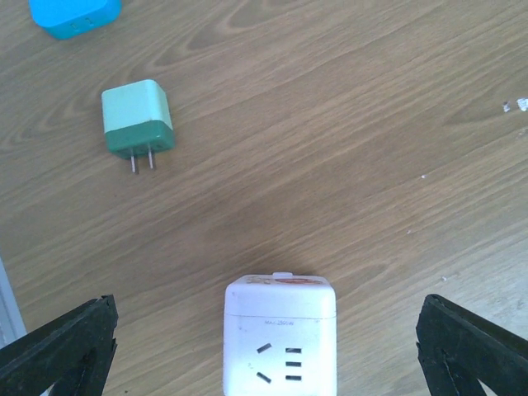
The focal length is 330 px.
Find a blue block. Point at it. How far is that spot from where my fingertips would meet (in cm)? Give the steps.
Where the fingertips would meet: pixel (265, 317), depth ≈ 9.5 cm
Blue block: pixel (74, 16), depth ≈ 24.1 cm
Ahead = object depth − fingertip depth = 24.1 − 9.5 = 14.6 cm
Right of the fingertips ≈ -14.2 cm
Down from the fingertips ≈ -17.4 cm
Total distance = √(ahead² + right² + down²) = √(14.6² + (-14.2)² + (-17.4)²) = 26.8 cm
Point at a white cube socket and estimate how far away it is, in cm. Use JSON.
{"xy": [280, 337], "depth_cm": 15.6}
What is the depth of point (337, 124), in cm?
22.6
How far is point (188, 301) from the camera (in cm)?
22.1
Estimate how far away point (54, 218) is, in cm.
23.9
